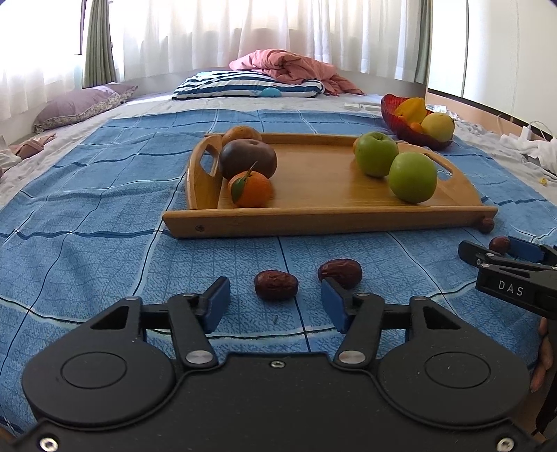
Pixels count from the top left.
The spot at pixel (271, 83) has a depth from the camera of 106.6 centimeters.
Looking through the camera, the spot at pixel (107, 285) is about 15.6 centimeters away.
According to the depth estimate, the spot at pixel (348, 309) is 9.3 centimeters from the camera.
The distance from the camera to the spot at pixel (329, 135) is 43.1 centimeters.
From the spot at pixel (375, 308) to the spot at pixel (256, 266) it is 11.6 centimeters.
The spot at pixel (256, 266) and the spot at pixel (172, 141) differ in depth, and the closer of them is the spot at pixel (256, 266).
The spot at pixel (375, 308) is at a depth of 8.6 centimeters.
